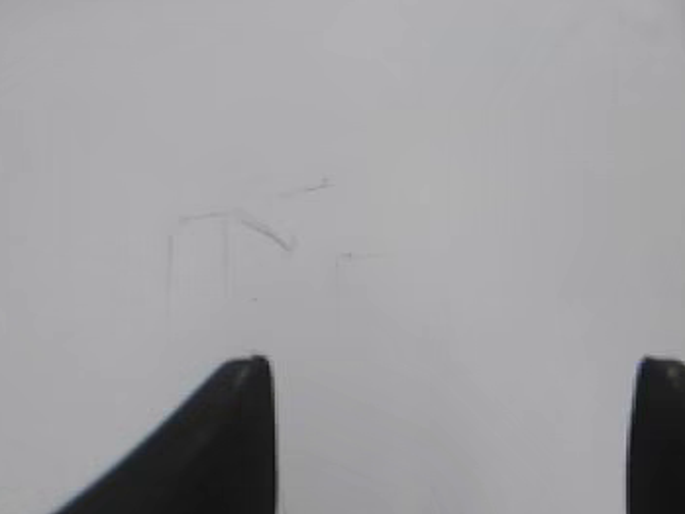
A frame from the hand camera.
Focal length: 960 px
point column 242, row 489/point column 501, row 381 farther from lens = point column 501, row 381
camera-to-point column 101, row 240 distance (centimetres) = 36.9
point column 538, row 434 depth (centimetres) = 30.6
point column 36, row 55 depth from viewpoint (centimetres) = 43.4
estimated 3D distance, point column 197, row 199 to point column 334, row 293 (centimetres) = 7.1
point column 334, row 293 z-depth (centimetres) = 34.5
